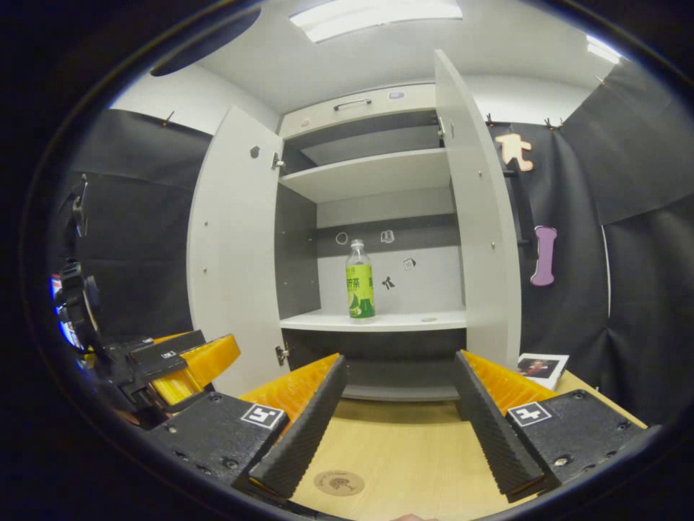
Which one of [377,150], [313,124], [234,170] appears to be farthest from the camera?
[377,150]

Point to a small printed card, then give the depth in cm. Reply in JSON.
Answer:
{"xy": [542, 367], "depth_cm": 40.1}

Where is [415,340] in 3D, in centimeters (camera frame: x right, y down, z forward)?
(22.4, 31.1, 72.1)

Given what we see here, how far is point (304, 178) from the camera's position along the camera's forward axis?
0.621 meters

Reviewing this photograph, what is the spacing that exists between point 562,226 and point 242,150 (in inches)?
47.09

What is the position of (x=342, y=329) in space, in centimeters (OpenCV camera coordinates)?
(-1.5, 17.9, 51.4)

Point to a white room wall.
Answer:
(176, 97)

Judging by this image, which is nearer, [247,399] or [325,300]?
[247,399]

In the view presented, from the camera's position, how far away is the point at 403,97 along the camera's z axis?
1.600 feet

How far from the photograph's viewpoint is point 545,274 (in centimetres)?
71.0

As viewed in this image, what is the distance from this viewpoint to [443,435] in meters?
0.367

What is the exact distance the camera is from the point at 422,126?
54.6 centimetres

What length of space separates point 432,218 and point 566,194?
2.317 feet

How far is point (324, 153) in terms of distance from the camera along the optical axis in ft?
2.387

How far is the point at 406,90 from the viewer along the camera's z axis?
0.487m

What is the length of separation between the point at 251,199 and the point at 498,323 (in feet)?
1.841

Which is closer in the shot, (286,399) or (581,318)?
(286,399)

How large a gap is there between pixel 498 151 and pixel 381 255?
817mm

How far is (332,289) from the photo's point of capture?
0.847m
